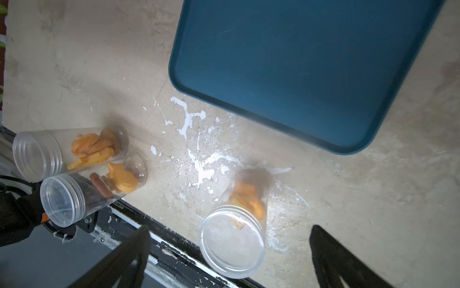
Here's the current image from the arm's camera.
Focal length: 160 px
Distance from the fingertips to the jar seen at x=77, y=192: 0.230 m.
Per the wrist feed, pointing the jaws at the tray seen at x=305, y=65 needs a move up.
In the left-right direction, the tray is displaced from the claw by 0.103 m to the right.
The range from the camera to the tray is 0.220 m.
